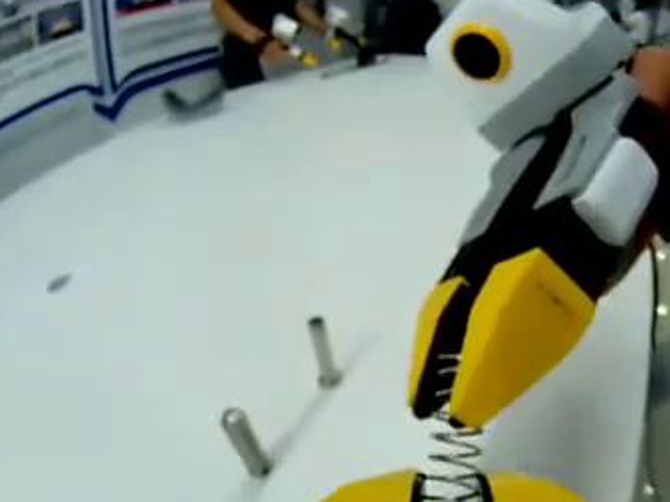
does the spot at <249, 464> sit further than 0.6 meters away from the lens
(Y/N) N.
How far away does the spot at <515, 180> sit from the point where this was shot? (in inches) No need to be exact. 6 inches.
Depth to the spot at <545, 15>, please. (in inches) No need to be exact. 5 inches.
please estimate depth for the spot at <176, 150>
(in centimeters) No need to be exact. 82 centimeters.
